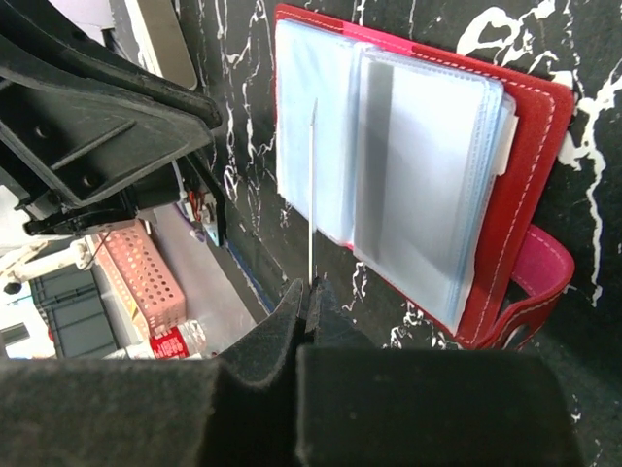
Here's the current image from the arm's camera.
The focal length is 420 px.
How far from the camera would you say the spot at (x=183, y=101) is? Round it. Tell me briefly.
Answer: Roughly 21cm from the viewpoint.
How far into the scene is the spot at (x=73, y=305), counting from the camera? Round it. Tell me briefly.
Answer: About 259cm.
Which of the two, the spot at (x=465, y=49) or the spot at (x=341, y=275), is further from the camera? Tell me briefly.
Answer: The spot at (x=341, y=275) sits farther back.
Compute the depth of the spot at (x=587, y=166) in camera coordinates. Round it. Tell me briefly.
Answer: 11cm or so.
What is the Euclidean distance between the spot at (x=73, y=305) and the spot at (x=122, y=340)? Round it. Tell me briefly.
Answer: I get 40cm.
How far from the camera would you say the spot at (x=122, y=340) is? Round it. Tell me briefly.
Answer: Roughly 250cm from the viewpoint.
